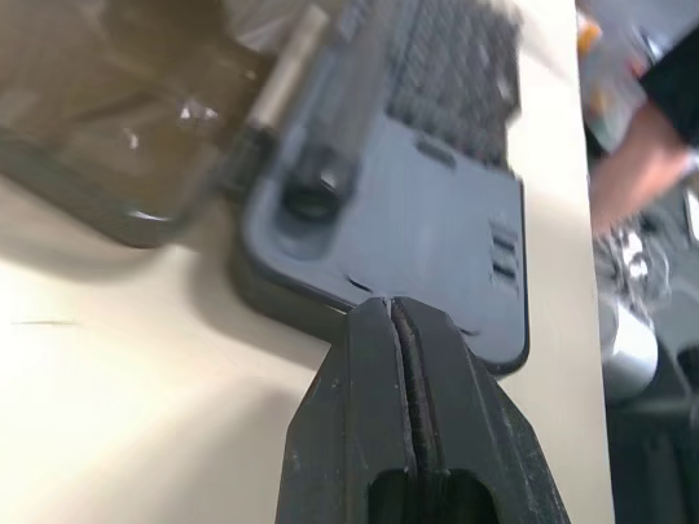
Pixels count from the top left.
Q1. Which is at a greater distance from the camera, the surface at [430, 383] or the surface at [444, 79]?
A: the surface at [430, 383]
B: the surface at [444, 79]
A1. B

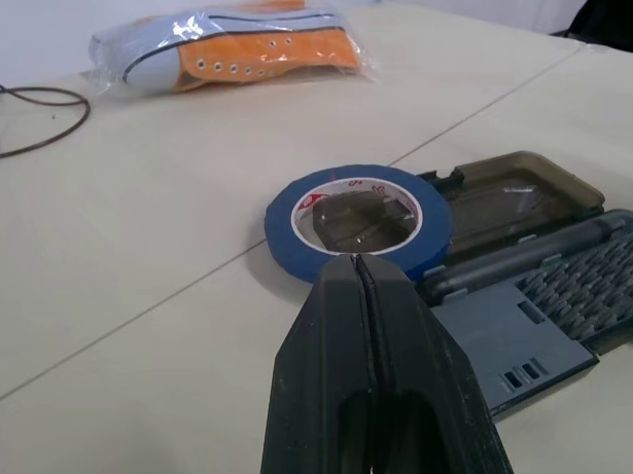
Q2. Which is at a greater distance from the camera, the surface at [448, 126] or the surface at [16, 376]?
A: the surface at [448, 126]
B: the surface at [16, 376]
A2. A

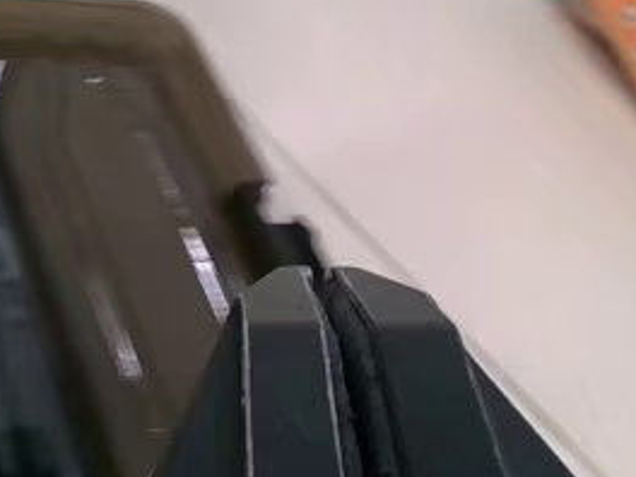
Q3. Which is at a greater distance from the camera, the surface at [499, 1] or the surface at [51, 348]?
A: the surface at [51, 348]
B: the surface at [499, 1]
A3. B

